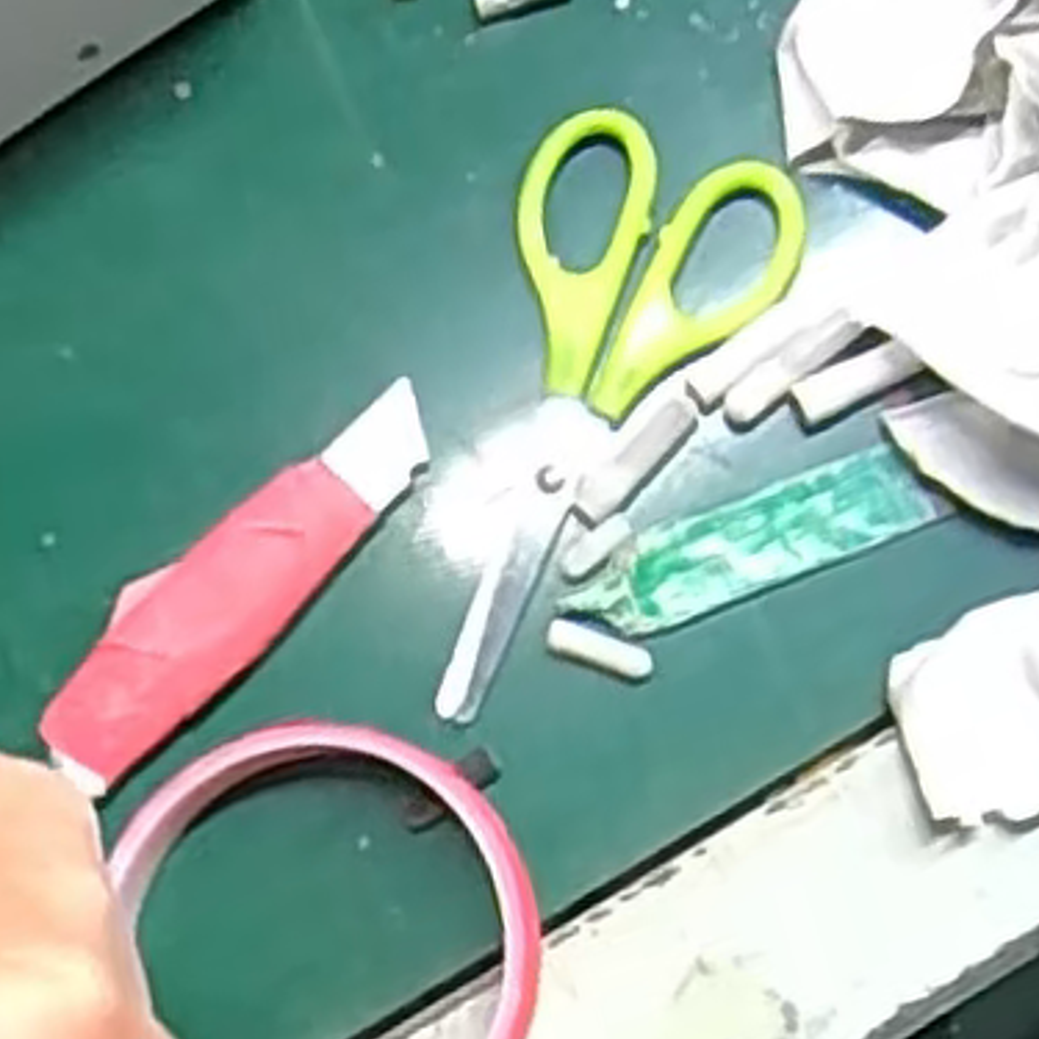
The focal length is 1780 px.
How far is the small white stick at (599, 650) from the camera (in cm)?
35.7
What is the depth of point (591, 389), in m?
0.37
